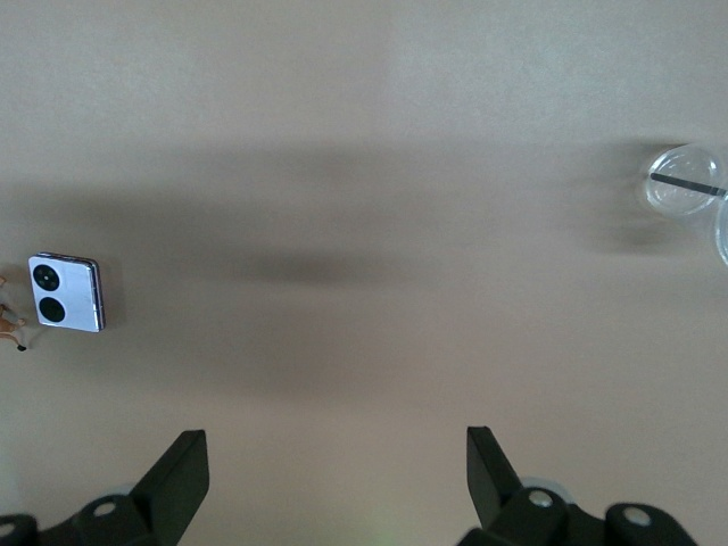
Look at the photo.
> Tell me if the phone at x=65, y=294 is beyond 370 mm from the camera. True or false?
True
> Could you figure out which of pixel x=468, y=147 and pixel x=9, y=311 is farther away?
pixel x=9, y=311
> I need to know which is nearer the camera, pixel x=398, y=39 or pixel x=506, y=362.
pixel x=398, y=39
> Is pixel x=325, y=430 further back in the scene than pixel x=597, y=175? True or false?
True
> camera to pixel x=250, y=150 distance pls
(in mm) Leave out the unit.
425
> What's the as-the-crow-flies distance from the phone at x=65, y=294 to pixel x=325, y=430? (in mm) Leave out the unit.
337
